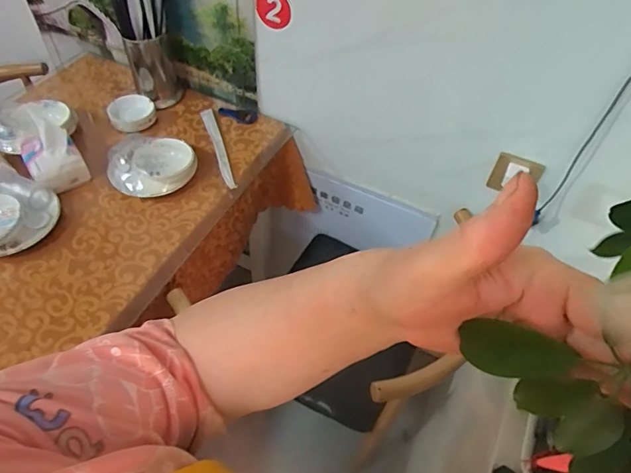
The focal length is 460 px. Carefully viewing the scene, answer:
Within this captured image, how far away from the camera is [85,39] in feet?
4.030

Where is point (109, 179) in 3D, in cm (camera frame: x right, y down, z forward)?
(-40.8, -11.2, 92.1)

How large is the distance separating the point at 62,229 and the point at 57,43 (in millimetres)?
731

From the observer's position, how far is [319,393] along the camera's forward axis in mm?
1071

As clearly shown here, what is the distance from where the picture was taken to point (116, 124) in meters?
1.059

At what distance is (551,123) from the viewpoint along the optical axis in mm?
899

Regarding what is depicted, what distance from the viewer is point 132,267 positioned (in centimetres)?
83.0

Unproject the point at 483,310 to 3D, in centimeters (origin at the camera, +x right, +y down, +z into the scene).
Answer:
(7.9, 3.5, 21.9)

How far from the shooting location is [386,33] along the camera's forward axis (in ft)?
2.916

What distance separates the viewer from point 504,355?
0.726ft

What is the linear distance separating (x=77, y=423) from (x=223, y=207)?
27.66 inches

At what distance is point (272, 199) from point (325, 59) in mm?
379

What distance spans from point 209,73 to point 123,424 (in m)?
0.985

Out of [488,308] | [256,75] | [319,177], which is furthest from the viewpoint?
[319,177]

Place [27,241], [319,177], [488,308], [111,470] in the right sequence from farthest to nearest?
[319,177] > [27,241] > [111,470] > [488,308]

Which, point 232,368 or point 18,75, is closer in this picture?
point 232,368

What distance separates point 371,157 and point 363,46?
254 millimetres

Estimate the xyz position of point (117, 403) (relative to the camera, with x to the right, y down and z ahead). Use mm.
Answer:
(-121, 102, 283)

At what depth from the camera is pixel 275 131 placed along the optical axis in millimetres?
1095

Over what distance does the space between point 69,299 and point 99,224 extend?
0.168 metres

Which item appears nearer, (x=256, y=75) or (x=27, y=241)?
(x=27, y=241)

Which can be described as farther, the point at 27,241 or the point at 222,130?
the point at 222,130

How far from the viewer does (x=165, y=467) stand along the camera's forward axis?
10.95 inches
